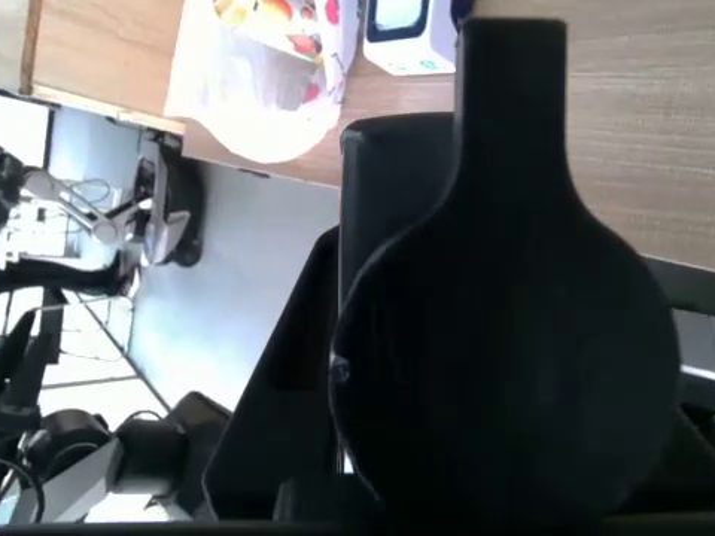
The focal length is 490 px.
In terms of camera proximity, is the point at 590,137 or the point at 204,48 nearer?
the point at 590,137

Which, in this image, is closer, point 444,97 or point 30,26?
point 444,97

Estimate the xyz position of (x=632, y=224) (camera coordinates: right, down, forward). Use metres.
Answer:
(0.211, -0.034, 0.359)

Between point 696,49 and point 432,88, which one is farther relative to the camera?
point 432,88

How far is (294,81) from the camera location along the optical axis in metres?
0.682

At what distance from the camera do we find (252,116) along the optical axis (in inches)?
24.40

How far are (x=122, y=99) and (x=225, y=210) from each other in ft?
5.087

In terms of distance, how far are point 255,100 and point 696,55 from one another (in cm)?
52.5

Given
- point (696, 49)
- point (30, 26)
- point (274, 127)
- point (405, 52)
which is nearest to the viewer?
point (696, 49)

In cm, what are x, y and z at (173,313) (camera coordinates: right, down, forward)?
(-101.5, 25.2, 277.5)

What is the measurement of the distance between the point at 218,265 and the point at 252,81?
6.153 ft

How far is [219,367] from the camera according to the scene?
2320 millimetres

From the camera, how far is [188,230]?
2.530m

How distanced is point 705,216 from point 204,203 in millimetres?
2546

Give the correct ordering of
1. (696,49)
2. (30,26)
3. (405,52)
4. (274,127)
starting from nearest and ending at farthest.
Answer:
(696,49) < (405,52) < (274,127) < (30,26)

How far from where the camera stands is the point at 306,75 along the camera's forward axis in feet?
2.176

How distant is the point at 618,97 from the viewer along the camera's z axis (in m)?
0.371

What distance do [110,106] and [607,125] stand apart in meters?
0.851

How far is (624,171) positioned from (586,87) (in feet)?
0.269

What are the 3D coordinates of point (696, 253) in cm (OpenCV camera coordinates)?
(23.8, -1.0, 32.6)

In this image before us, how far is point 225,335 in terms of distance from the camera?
230.5cm

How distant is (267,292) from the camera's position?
2086 mm

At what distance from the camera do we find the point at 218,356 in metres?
2.343
